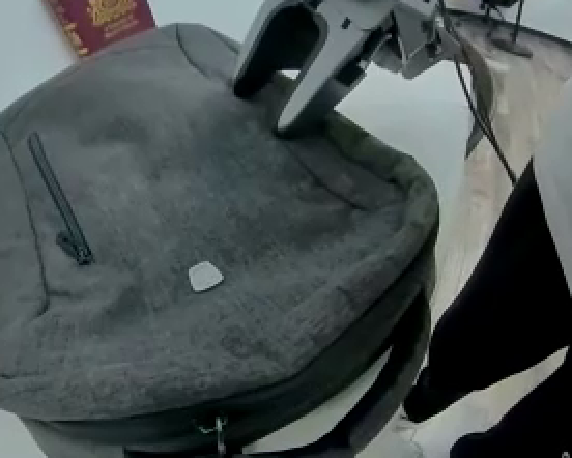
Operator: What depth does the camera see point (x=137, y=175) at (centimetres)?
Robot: Around 23 cm.
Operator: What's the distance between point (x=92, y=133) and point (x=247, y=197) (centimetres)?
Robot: Roughly 16 cm.
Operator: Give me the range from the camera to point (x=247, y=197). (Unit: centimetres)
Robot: 22 cm or so.
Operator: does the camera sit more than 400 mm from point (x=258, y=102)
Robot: no
